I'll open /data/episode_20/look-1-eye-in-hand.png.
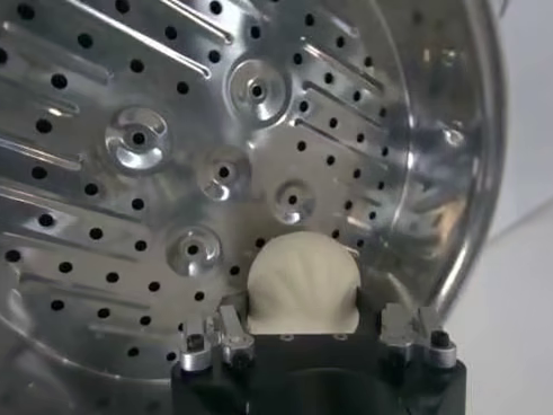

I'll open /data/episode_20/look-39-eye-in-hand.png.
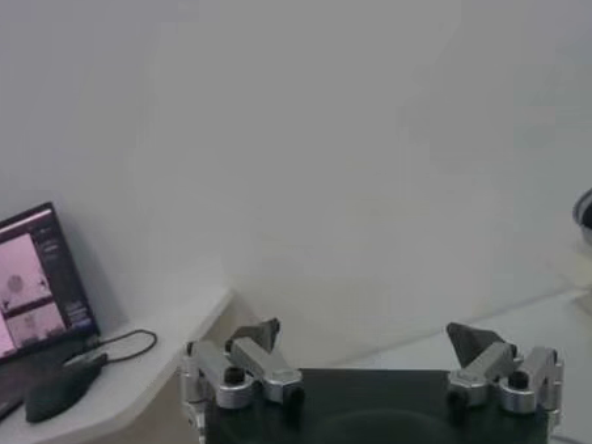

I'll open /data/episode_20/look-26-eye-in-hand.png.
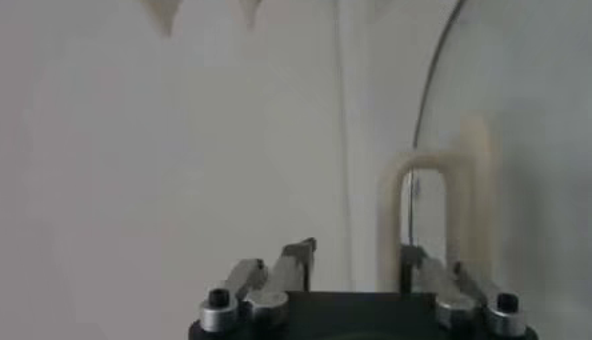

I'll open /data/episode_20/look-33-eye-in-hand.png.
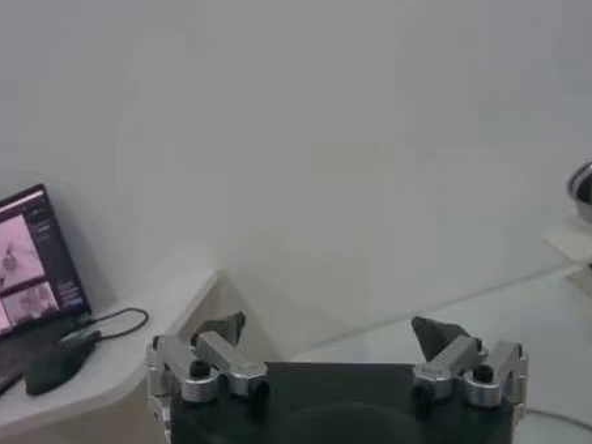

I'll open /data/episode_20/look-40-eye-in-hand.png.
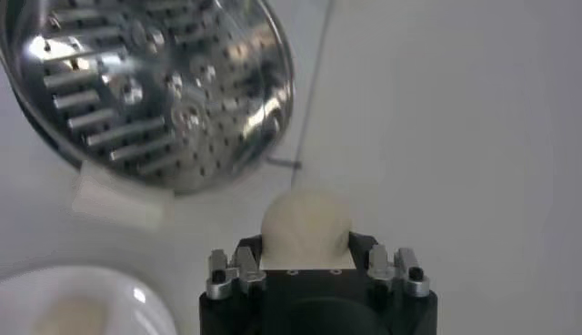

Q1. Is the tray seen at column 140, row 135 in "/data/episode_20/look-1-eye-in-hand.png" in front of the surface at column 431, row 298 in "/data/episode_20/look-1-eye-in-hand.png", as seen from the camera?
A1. Yep

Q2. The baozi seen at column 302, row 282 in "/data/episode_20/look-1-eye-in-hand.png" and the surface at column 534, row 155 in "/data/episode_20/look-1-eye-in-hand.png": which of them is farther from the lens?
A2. The surface at column 534, row 155 in "/data/episode_20/look-1-eye-in-hand.png"

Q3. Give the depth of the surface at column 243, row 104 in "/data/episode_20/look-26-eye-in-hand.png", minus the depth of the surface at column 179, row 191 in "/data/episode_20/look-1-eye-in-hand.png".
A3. 36.7 cm

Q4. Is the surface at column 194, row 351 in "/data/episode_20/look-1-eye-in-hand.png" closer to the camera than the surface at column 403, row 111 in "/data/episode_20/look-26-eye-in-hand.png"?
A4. Yep

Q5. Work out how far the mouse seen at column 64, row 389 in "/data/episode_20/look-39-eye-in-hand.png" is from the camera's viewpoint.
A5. 55.1 cm

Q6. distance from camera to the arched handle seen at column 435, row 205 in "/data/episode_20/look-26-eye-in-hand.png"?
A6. 30.9 cm

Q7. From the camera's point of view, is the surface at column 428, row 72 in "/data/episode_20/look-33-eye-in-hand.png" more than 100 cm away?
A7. Nope

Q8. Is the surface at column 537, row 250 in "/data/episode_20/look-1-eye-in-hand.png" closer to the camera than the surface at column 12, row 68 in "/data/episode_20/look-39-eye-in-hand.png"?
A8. Yep

